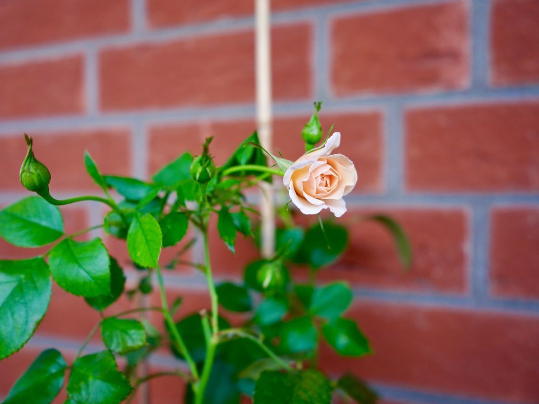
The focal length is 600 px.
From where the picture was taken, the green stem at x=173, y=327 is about 36.2 cm away.
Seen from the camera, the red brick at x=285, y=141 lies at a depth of 62.0 cm.
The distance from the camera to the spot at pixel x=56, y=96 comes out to 73.0 cm.
